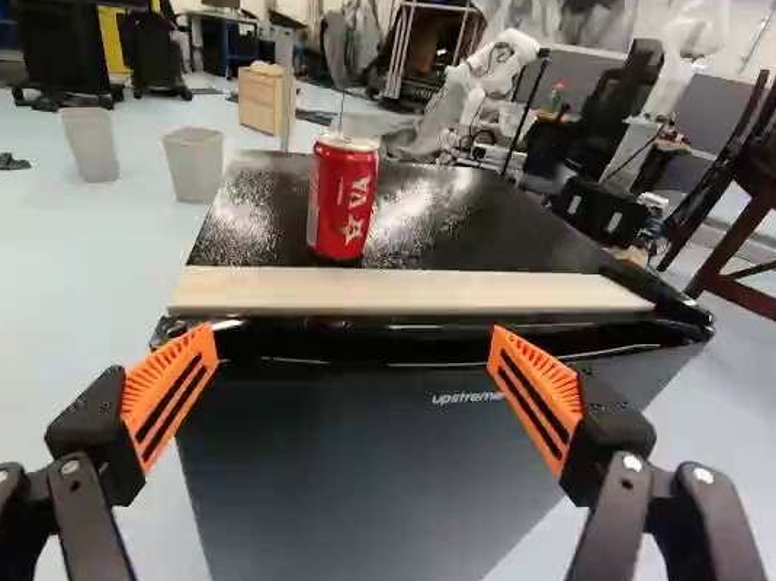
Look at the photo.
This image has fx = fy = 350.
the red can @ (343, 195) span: 112 mm
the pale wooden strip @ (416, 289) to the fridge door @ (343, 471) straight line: 183 mm
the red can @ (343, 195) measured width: 57 mm
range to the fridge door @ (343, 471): 322 mm
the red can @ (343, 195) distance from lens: 302 mm
